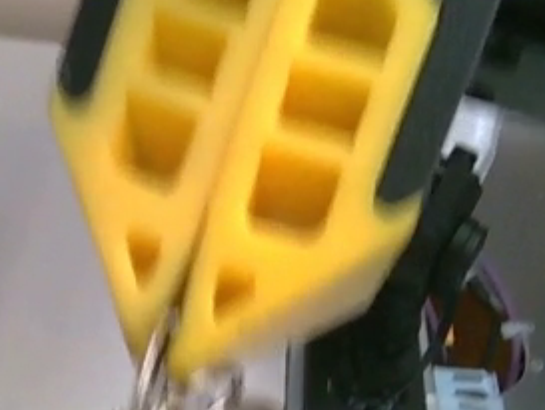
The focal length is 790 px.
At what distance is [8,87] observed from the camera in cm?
65.0

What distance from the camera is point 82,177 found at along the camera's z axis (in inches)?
4.05

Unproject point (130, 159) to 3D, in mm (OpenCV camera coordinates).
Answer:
(-20, -6, 108)

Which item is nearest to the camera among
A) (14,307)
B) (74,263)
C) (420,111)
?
(420,111)

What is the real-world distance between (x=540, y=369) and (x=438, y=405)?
3.05 inches

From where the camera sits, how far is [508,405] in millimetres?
491

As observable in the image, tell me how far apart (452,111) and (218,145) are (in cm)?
2.9

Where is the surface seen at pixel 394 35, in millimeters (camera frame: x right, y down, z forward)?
(15, -21, 102)

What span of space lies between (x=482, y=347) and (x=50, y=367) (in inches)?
10.69

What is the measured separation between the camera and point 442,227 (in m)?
0.399

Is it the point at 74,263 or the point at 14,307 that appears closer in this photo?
the point at 14,307

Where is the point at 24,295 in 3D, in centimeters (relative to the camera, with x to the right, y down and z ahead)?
(-16.0, 5.8, 49.1)

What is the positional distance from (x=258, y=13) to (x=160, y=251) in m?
0.033

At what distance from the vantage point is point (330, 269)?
0.330 ft

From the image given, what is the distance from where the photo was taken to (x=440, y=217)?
1.306 feet

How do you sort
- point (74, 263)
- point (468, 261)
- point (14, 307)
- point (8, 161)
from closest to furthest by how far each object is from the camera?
point (468, 261), point (14, 307), point (74, 263), point (8, 161)

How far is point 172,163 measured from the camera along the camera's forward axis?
0.110 metres

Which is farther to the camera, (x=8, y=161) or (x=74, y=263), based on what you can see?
(x=8, y=161)

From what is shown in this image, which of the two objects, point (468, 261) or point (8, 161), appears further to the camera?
point (8, 161)

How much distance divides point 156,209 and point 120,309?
0.014 metres

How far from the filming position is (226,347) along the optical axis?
0.334 ft

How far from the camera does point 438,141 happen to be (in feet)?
0.332
